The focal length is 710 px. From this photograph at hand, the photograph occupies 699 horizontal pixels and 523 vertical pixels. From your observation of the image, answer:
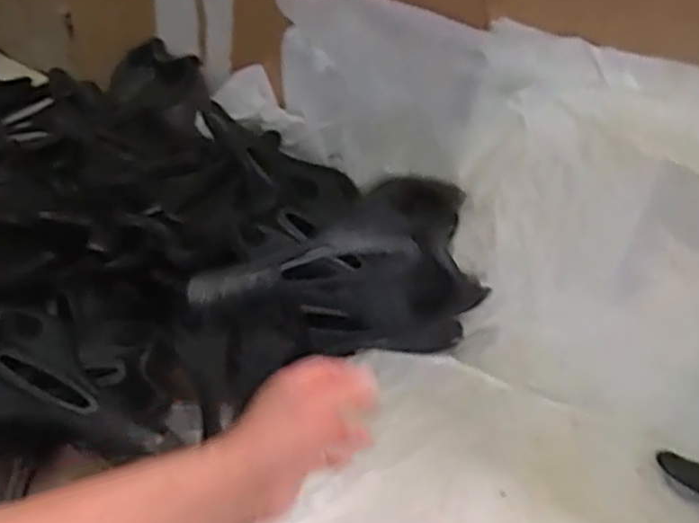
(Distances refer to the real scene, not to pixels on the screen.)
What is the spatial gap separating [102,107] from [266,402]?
84.3 cm

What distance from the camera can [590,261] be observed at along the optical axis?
2.320ft

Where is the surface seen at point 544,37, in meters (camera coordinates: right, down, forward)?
(0.178, -0.205, 0.644)

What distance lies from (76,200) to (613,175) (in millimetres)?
620

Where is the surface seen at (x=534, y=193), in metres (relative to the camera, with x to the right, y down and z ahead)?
(0.187, -0.069, 0.715)

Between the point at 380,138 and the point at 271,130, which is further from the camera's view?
the point at 271,130

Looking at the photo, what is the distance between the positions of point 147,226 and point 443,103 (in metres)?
0.372

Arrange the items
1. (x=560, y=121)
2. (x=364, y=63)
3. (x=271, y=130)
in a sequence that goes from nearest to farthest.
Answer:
(x=560, y=121), (x=364, y=63), (x=271, y=130)

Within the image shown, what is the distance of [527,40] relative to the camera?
0.655 meters

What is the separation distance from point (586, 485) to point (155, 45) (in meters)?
0.904

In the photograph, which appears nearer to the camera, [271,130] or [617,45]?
[617,45]

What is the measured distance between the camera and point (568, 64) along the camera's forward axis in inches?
25.00

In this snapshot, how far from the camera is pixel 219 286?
67.5 cm

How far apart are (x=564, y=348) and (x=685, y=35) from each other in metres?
0.316

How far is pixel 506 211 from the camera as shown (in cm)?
74.1

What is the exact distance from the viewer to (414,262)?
2.061ft

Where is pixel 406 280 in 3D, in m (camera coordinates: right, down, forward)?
(0.050, 0.017, 0.628)

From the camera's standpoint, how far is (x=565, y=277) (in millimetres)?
725

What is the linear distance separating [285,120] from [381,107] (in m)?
0.164

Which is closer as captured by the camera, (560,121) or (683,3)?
(683,3)

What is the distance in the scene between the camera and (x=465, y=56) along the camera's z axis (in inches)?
28.38

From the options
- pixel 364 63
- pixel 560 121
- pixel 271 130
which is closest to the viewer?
pixel 560 121

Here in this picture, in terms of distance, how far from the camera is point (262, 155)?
0.948m
